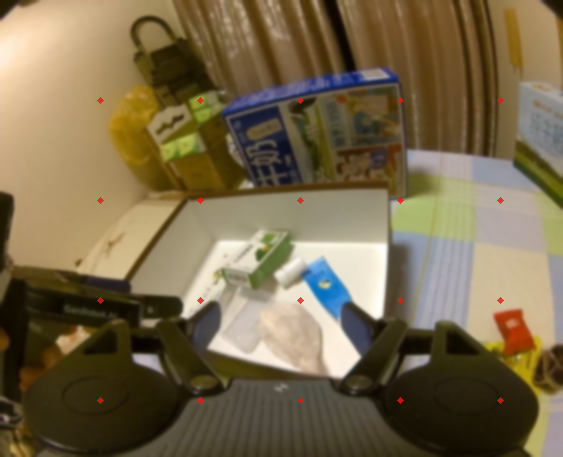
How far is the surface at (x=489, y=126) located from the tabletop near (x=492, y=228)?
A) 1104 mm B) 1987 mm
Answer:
A)
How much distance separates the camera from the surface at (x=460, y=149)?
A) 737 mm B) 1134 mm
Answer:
B)
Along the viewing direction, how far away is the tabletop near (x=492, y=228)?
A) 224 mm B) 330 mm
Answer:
B)
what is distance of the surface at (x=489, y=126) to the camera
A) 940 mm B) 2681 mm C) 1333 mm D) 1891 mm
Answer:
A)
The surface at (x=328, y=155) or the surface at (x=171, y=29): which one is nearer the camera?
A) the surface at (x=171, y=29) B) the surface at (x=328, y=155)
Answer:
B)
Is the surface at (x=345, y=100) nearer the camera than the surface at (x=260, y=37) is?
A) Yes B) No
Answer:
A)
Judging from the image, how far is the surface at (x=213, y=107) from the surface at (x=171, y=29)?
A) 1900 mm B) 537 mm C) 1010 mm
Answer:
C)
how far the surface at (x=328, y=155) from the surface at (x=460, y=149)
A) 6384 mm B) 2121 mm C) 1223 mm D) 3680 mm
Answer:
C)
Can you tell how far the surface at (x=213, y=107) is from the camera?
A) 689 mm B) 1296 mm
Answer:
B)
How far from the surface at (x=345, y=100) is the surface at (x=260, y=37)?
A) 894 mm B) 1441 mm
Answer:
B)
